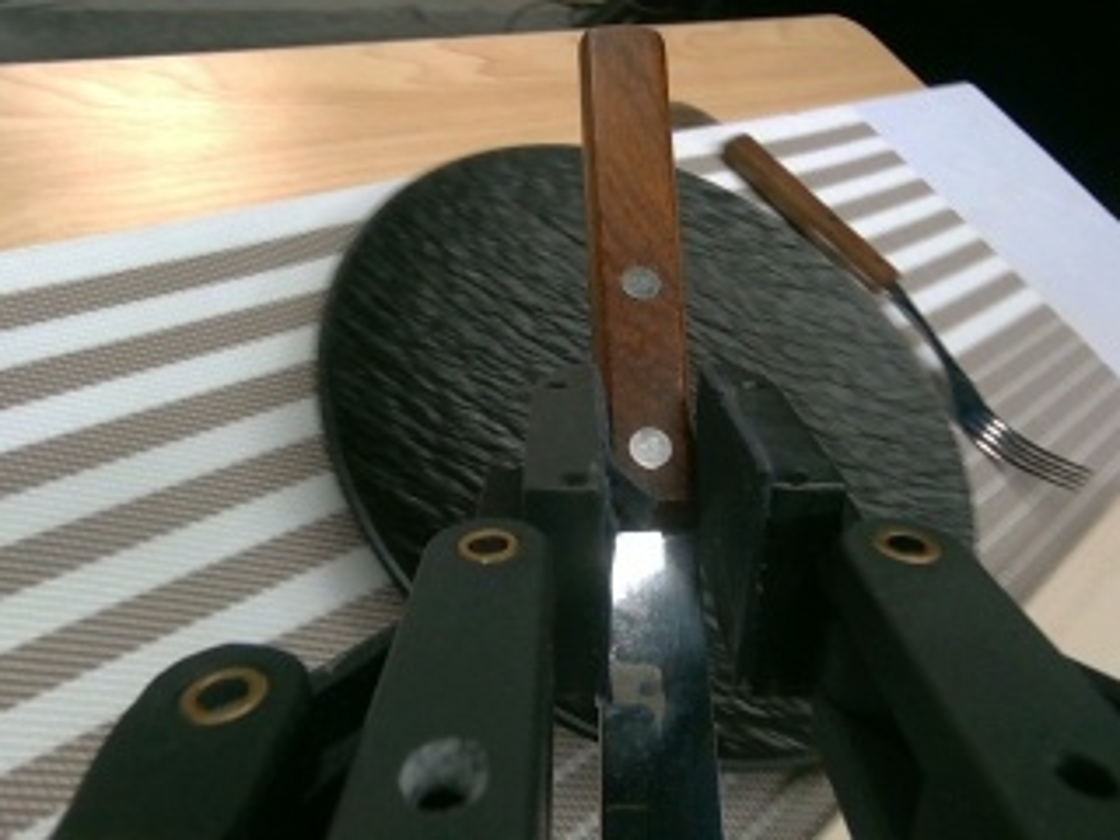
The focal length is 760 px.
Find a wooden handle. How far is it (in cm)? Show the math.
Position in the image: (754, 162)
Edge pixels: (729, 141), (886, 286)
Size in the image = sqrt((886 - 729)^2 + (286 - 141)^2) = 214 px
Actual size ≈ 9.4 cm
Depth = focal length * actual size / size in the image = 760 * 9.4 / 214 = 33.4 cm
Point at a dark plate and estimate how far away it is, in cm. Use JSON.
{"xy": [453, 306], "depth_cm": 22.5}
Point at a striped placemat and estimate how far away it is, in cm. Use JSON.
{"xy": [89, 516], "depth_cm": 17.3}
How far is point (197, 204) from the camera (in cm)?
25.8
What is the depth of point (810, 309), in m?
0.280
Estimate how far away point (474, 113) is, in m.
0.337
